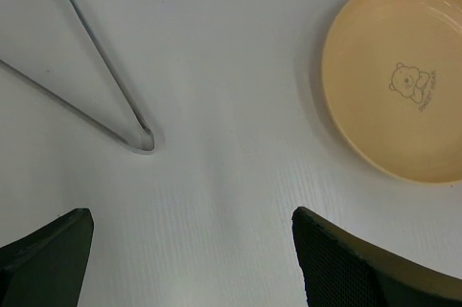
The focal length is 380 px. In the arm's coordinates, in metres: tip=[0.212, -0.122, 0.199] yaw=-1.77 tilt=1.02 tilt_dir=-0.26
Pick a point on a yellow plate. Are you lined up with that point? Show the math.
Yellow plate: at (406, 51)
Spot straight below the gripper: (173, 220)
Gap right in the picture ≈ 0.227 m
Gap up in the picture ≈ 0.163 m
Picture right, in the arm's axes = (cos(yaw), sin(yaw)) = (cos(-1.77), sin(-1.77)) = (-0.198, -0.980)
Picture up, in the arm's axes = (-sin(yaw), cos(yaw)) = (0.980, -0.198)
Move = gap right × picture right + gap up × picture up = 0.227 × (-0.198, -0.980) + 0.163 × (0.980, -0.198) = (0.115, -0.255) m
Goal = tip + move = (0.212, -0.122) + (0.115, -0.255) = (0.327, -0.377) m
Distance to move = √(0.115² + (-0.255)²) = 0.280 m
Lined up (within 0.02 m)? 0.280 ≥ 0.02, so no
